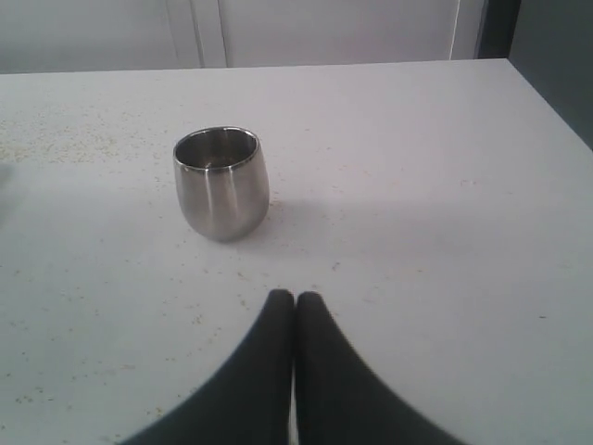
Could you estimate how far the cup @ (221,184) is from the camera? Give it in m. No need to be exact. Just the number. 0.35
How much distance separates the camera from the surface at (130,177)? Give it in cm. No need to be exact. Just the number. 48
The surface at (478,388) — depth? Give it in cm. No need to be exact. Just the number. 27
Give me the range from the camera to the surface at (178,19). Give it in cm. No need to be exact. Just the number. 80
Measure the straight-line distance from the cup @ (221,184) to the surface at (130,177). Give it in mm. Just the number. 175
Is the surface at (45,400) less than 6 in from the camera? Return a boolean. False
